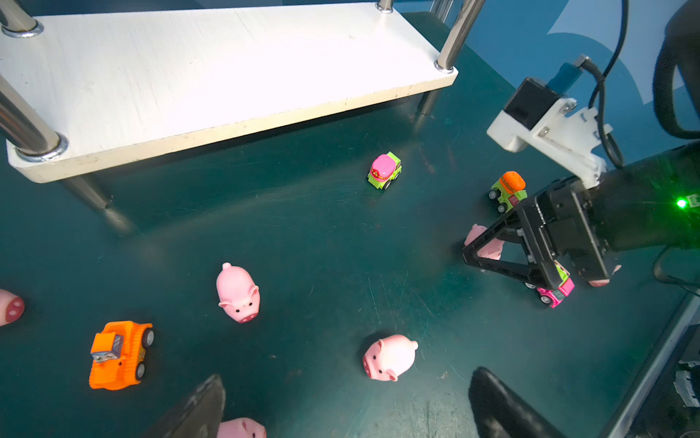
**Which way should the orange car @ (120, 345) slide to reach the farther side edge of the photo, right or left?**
right

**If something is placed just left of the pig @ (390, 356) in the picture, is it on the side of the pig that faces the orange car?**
yes

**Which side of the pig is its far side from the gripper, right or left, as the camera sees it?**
right

